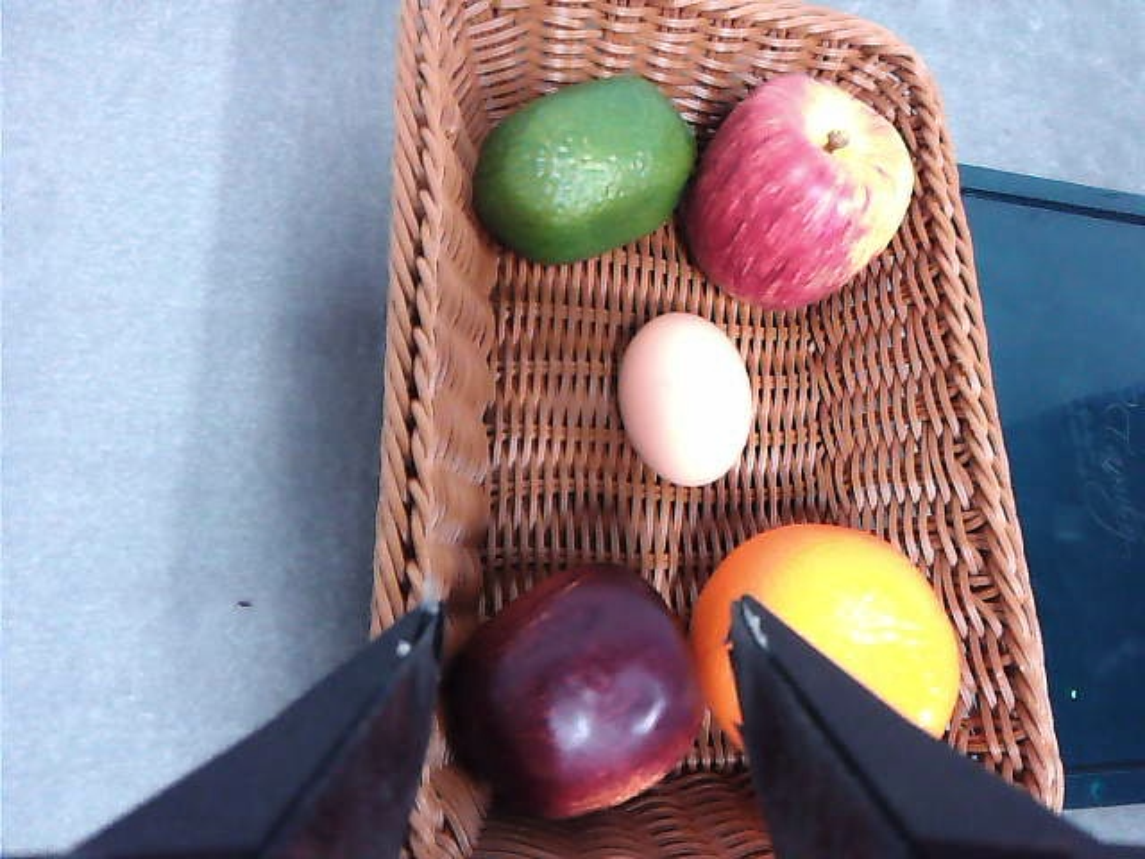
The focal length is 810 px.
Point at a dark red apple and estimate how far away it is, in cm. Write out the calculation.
Pixel: (575, 707)
Endpoints: (475, 770), (677, 625)
Size in pixels = sqrt((677 - 475)^2 + (770 - 625)^2) = 249 px
True size: about 6.4 cm
Distance from the camera = focal length * true size / size in pixels = 810 * 6.4 / 249 = 20.8 cm
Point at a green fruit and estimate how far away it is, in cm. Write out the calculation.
Pixel: (585, 169)
Endpoints: (478, 214), (685, 127)
Size in pixels = sqrt((685 - 478)^2 + (214 - 127)^2) = 225 px
True size: about 7.5 cm
Distance from the camera = focal length * true size / size in pixels = 810 * 7.5 / 225 = 27.0 cm
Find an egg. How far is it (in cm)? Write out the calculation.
Pixel: (686, 385)
Endpoints: (686, 314), (686, 485)
Size in pixels = 485 - 314 = 171 px
True size: about 5.7 cm
Distance from the camera = focal length * true size / size in pixels = 810 * 5.7 / 171 = 27.0 cm
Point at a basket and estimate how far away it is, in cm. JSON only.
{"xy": [514, 482], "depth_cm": 27.4}
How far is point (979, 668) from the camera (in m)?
0.25
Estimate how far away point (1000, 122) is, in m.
0.40
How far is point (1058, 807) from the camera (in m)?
0.24
